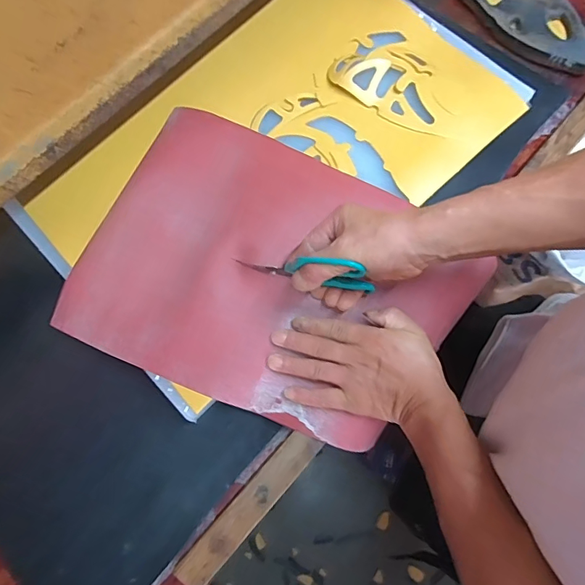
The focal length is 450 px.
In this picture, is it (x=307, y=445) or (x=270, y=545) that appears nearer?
(x=307, y=445)

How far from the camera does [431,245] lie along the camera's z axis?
1.273 feet

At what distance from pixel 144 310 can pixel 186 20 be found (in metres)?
0.347

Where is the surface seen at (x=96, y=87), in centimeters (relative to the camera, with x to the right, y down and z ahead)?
(-21.9, -23.0, 50.2)

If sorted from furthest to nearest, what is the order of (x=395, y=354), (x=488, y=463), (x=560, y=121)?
(x=560, y=121), (x=395, y=354), (x=488, y=463)

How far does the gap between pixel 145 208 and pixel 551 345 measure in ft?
1.449

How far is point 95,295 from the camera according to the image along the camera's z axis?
0.509 m

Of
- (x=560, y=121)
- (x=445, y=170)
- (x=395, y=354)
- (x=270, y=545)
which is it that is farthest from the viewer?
(x=270, y=545)

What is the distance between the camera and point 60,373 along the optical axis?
505 mm

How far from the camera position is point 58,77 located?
0.463m

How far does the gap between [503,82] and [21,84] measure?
569 mm

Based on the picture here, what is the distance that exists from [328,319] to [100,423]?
279 millimetres

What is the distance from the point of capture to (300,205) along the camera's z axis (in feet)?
1.708

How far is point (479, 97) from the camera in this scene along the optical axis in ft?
1.904

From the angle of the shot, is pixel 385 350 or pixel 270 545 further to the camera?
pixel 270 545

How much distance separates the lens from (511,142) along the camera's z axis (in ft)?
2.020

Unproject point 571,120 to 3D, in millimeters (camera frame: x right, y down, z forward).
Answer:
(367, -227, 590)

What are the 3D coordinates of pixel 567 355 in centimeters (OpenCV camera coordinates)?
(20.9, 4.8, 34.1)

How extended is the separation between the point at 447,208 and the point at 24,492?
1.683ft

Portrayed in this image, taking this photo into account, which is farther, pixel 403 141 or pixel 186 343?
pixel 403 141

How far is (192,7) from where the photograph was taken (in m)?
0.533

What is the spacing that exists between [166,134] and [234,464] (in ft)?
1.324

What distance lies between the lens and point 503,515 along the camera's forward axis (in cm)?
34.7
